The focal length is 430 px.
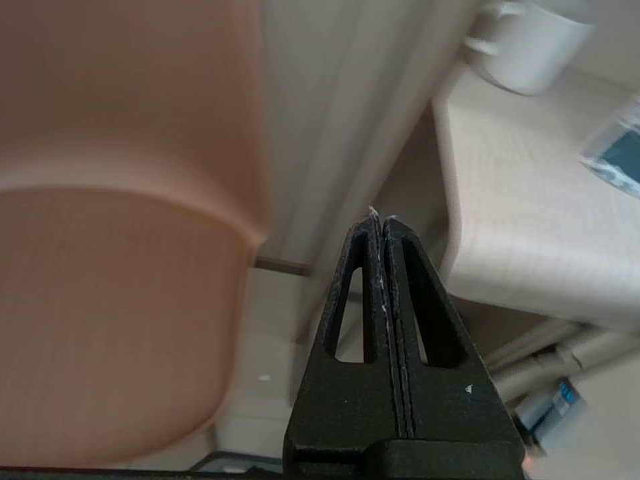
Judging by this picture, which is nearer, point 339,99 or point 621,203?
point 621,203

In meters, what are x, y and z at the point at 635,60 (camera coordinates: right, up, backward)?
(0.439, 0.251, -0.579)

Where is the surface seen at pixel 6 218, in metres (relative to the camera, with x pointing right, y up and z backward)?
(-0.404, 0.028, -0.577)

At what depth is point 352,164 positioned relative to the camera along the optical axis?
30.61 inches

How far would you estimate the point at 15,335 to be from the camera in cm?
50.4

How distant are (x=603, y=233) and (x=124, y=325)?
0.537m

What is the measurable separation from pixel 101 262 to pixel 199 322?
15.0cm

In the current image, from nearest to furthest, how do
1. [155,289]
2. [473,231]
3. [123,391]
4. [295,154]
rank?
1. [473,231]
2. [123,391]
3. [155,289]
4. [295,154]

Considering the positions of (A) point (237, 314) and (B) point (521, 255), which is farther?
(A) point (237, 314)

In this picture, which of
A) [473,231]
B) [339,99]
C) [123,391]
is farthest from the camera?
[339,99]

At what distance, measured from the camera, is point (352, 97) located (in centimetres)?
66.3

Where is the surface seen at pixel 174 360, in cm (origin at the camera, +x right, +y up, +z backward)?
(-17.4, -14.6, -52.8)

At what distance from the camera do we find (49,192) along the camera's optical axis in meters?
0.600

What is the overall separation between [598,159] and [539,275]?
0.158m

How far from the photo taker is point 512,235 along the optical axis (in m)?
0.372

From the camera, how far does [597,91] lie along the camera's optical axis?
1.776 feet

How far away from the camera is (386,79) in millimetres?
640

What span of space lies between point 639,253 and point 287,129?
53.2 cm

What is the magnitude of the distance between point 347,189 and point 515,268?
471mm

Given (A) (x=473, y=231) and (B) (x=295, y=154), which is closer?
(A) (x=473, y=231)

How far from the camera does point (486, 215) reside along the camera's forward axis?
0.366 meters

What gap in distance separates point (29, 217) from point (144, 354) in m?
0.246

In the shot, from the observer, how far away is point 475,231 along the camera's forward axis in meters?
0.373
